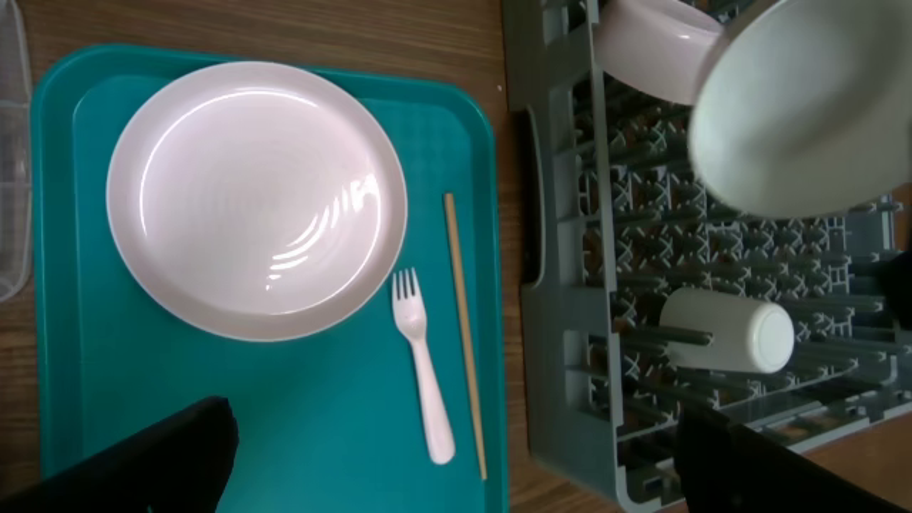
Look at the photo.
Q: Where does the smooth teal plastic tray located at column 321, row 392 sit, left or right, with respect to the gripper?
A: Left.
Q: To center the gripper on the white plate located at column 258, row 208, go left or right?
A: Left.
Q: From this vantage point, how far off is the white plate located at column 258, row 208?
A: 12.6 inches.
Q: In the approach direction, what's the distance between the fingertips and the white plastic fork located at column 409, row 314?
A: 9.1 inches.
Q: lateral delta fingertips to the white plastic fork located at column 409, row 314
A: 1.4 inches left.
Q: how far sideways is the bare wooden chopstick located at column 448, row 197 from the tool tip
A: 0.3 inches left.
